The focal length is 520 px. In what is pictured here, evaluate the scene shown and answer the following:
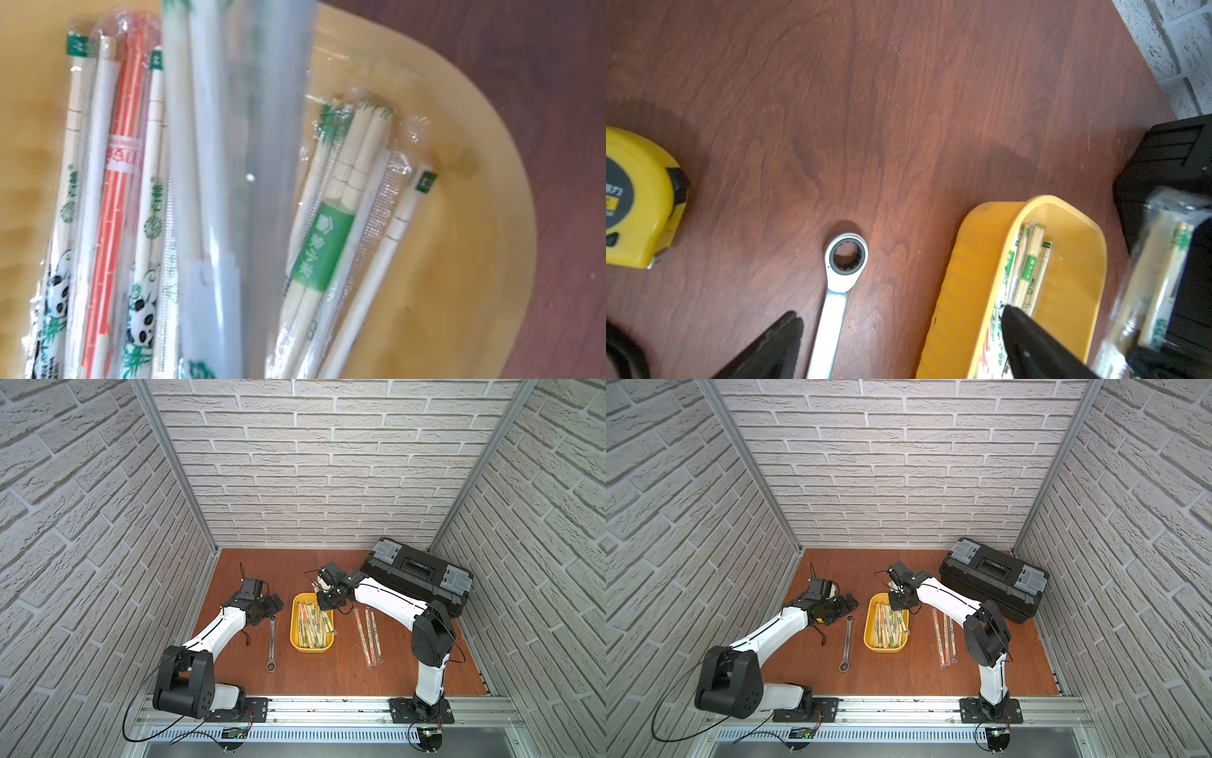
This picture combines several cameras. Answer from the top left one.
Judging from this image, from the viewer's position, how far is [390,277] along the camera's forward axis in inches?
6.98

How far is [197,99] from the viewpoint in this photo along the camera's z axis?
7.4 centimetres

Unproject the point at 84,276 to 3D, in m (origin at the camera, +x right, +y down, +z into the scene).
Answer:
(-0.081, 0.030, 0.180)

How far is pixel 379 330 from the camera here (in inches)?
7.05

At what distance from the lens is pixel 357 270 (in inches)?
7.00

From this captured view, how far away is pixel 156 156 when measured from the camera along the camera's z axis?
17.8 centimetres

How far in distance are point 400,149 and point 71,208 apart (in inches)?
4.58

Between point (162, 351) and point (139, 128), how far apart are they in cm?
7.8

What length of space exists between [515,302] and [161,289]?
0.394ft

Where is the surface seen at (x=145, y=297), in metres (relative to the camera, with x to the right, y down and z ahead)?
(-0.058, 0.037, 0.182)

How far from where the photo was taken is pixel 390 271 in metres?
0.176

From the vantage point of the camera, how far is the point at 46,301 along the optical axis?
0.184m

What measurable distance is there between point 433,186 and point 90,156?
116 millimetres

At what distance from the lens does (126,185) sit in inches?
6.95

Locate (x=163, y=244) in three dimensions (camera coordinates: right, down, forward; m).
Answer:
(-0.052, 0.019, 0.185)

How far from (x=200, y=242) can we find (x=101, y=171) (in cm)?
11.6

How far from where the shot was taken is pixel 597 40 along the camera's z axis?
0.174 metres

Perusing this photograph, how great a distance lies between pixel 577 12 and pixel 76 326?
19.5 centimetres
